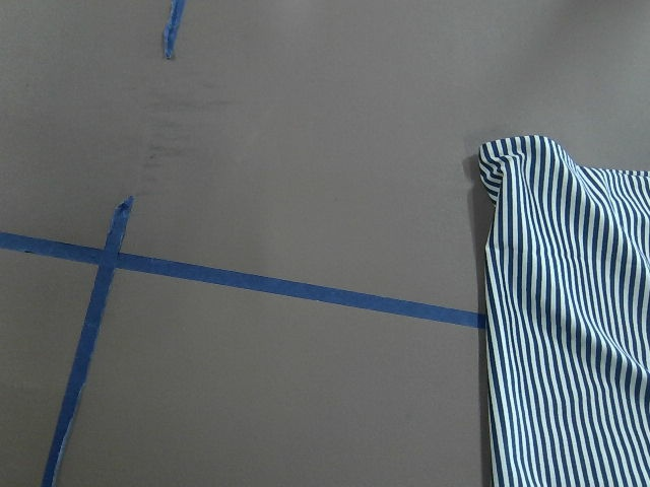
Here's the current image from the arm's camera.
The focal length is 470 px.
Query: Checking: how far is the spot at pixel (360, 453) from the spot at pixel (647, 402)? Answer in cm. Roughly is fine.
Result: around 20 cm
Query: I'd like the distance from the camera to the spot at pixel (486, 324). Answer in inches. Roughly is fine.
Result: around 12 in
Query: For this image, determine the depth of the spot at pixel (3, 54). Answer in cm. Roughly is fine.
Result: around 31 cm
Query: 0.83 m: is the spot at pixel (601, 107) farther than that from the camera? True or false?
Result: false
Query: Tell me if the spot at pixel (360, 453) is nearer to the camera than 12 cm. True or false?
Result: false
